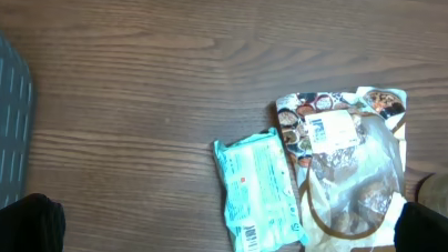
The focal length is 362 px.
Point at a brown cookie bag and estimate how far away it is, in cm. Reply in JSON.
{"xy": [352, 178], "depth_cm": 36.9}
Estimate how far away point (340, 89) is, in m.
0.423
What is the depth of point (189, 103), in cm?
40.4
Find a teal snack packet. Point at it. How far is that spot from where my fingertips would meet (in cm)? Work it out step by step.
Where the fingertips would meet: pixel (222, 217), depth ~ 9.5 cm
Teal snack packet: pixel (257, 193), depth ~ 36.2 cm
Ahead = object depth - fingertip depth = 36.2 - 9.5 = 26.7 cm
Right of the fingertips ~ 3.3 cm
Down from the fingertips ~ 7.1 cm
Straight-line distance = sqrt(ahead**2 + right**2 + down**2) = sqrt(26.7**2 + 3.3**2 + 7.1**2) = 27.8 cm
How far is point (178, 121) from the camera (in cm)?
39.9
